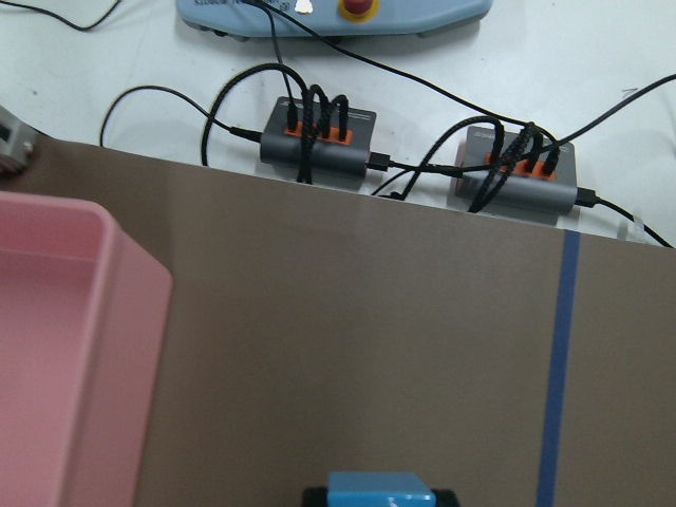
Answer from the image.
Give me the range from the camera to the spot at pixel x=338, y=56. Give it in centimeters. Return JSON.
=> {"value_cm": 47.7}
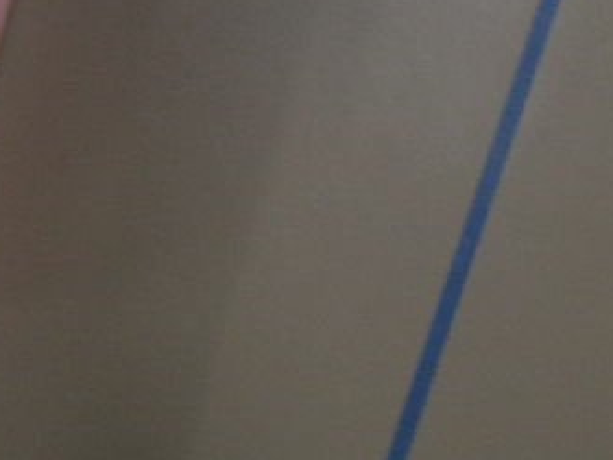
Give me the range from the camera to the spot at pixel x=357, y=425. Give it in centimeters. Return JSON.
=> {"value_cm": 40.7}
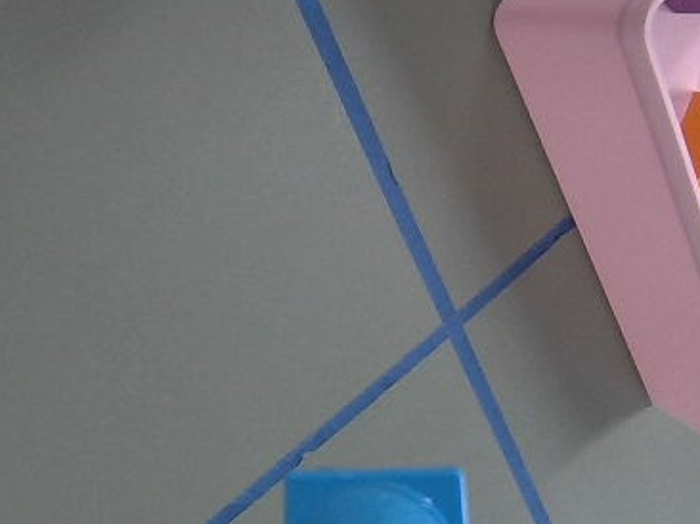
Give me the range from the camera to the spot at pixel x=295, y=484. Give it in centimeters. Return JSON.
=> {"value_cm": 15.2}
